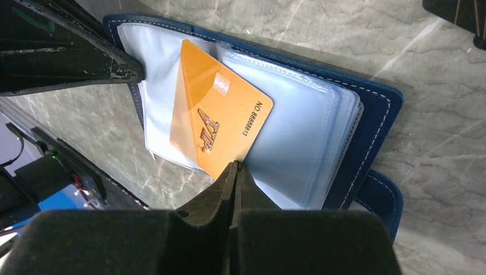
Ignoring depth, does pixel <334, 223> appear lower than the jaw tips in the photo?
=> yes
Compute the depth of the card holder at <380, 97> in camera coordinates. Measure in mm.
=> 90 mm
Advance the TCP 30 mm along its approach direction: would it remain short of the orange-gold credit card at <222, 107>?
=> no
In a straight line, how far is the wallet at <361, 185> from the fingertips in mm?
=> 68 mm
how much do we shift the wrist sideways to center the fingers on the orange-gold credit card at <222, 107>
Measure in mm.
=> 8 mm left
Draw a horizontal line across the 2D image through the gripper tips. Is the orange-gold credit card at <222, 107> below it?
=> no
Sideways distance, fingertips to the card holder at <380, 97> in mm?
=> 54 mm right
